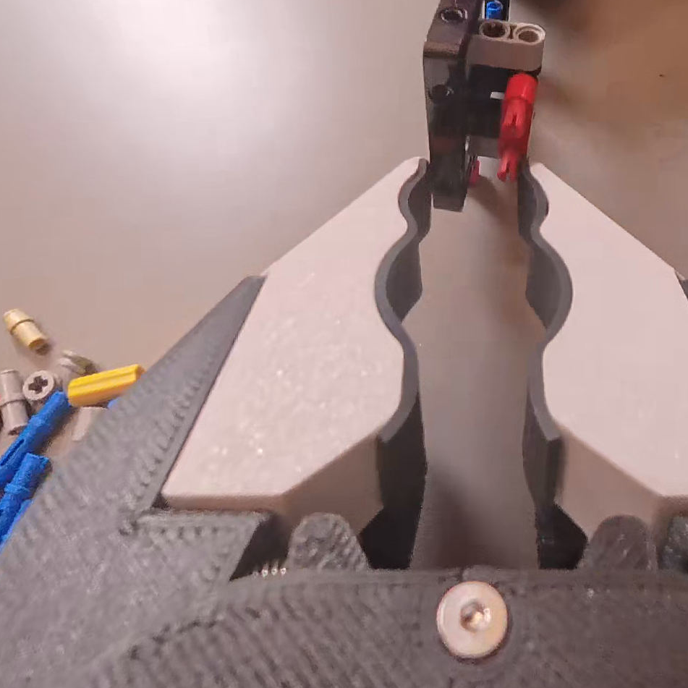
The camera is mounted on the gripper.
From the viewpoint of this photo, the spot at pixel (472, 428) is 160 millimeters away.
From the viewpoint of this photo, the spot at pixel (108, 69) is 210 millimeters away.
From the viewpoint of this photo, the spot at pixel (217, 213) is 189 millimeters away.
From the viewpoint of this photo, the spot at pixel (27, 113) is 209 millimeters away.
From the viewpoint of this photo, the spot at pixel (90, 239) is 193 millimeters away.
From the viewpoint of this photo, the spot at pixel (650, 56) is 181 millimeters away.
